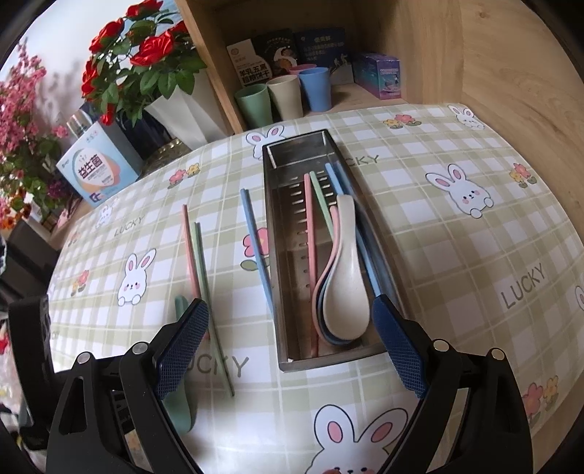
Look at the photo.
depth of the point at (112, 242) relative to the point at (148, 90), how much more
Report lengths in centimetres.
8.3 centimetres
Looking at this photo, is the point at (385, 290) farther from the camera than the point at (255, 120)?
no
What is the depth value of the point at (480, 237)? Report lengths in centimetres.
18.0 centimetres
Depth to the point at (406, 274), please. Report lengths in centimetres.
18.5 centimetres
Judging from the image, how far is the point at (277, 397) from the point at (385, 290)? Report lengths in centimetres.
12.5 centimetres
